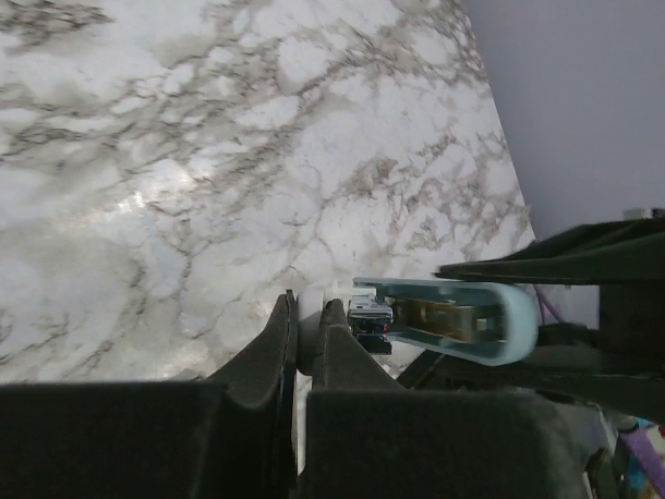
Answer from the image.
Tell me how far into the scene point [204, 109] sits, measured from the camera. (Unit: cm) Roughly 33.6 cm from the viewpoint.
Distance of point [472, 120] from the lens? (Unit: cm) Maybe 62.7 cm.
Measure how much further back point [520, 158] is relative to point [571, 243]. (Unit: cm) 56.3 cm behind.
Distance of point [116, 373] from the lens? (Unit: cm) Approximately 27.1 cm.
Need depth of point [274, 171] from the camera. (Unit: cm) Close to 37.5 cm.
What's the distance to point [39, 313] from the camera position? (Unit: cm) It's 24.8 cm away.
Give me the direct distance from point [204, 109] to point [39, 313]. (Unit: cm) About 18.6 cm apart.
